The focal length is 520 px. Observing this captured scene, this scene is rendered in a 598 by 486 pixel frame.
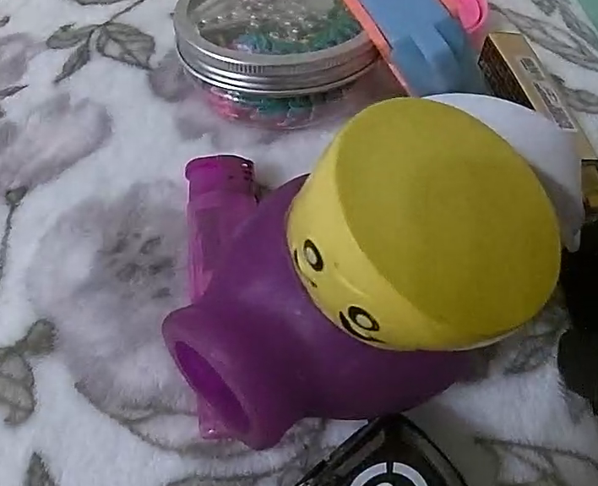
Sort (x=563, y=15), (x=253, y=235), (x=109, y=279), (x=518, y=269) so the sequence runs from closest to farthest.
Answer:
(x=518, y=269)
(x=253, y=235)
(x=109, y=279)
(x=563, y=15)

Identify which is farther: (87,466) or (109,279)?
(109,279)

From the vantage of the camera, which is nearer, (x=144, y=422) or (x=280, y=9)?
(x=144, y=422)

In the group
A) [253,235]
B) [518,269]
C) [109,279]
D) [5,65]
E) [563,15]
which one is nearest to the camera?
[518,269]

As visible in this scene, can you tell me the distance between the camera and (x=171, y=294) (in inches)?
5.43

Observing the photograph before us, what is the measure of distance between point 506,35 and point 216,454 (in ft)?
0.560

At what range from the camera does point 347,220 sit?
0.071m

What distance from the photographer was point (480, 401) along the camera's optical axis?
12.4 centimetres

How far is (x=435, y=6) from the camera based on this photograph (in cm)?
10.9

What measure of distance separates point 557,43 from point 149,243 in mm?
192

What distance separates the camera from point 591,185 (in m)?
0.140

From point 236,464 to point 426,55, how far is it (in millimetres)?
105

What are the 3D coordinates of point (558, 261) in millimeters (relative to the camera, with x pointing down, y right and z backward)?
(1, 44, -81)

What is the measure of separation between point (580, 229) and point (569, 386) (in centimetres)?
4.3

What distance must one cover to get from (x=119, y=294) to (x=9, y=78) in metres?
0.125

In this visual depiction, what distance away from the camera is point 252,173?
0.149 metres

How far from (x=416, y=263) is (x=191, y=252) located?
79 millimetres

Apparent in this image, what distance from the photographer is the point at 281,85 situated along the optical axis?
0.148m

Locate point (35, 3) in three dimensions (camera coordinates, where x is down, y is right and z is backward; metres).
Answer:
(-0.130, -0.129, -0.219)

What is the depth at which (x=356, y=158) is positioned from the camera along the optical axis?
76mm

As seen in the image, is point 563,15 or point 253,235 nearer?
point 253,235

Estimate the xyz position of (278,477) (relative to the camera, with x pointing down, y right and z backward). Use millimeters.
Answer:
(55, -5, -114)

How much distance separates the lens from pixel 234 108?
0.164 m
